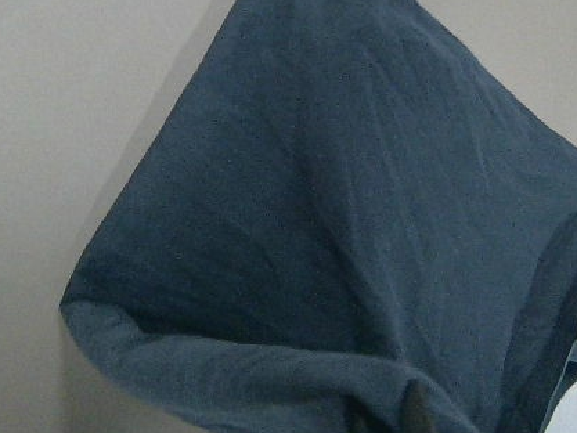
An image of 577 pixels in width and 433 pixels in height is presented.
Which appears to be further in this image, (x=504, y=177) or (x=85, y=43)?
(x=504, y=177)

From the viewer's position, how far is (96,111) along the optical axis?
12.05 inches

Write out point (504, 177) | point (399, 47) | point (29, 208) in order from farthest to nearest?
point (504, 177) → point (399, 47) → point (29, 208)

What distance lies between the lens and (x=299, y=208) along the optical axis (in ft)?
1.072

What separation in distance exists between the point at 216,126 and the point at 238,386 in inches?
6.15

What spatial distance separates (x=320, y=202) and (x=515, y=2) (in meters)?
0.239

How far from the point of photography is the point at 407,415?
136mm

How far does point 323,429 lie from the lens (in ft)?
0.523

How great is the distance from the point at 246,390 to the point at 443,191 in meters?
0.226

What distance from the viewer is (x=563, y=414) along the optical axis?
0.473m

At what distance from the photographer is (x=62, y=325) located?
11.68 inches

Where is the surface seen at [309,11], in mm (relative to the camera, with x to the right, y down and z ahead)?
(11, -109, 337)

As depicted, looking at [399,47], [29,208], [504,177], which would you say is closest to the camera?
[29,208]

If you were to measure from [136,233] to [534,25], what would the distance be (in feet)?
1.086

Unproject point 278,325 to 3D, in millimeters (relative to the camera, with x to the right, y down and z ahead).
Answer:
(-4, 53, 319)

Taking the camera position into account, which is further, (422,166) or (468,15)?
(468,15)

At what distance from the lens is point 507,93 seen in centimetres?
42.5

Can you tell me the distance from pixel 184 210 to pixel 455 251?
17.0 cm

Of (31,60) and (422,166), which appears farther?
(422,166)

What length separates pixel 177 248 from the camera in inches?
11.95

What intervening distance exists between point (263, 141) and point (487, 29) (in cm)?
20.9

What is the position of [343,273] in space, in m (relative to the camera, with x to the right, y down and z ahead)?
(0.028, 0.029, 0.330)

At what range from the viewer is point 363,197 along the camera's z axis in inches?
13.26
